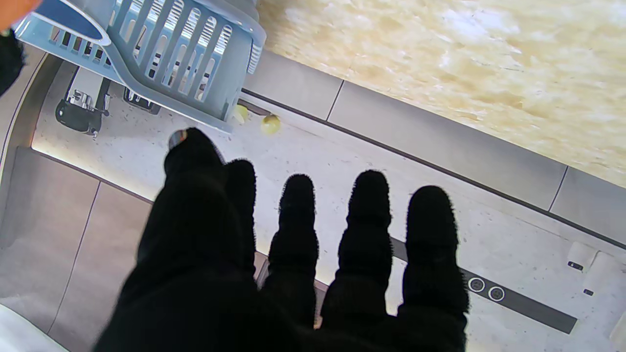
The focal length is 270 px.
> From where this photo was taken, how far away is the dishrack @ (x=186, y=54)? Round it.
32 centimeters.
> So how far away from us is the spot at (x=450, y=289) in this picture? Round it.
10 centimeters.
> The spot at (x=69, y=81) or the spot at (x=576, y=272): which one is farther away from the camera?
The spot at (x=69, y=81).
> I want to know how far the spot at (x=21, y=114) is from the camera. Round it.
65 centimeters.
> In terms of depth, which comes first from the camera: the spot at (x=547, y=53) or the spot at (x=125, y=202)?
The spot at (x=547, y=53).
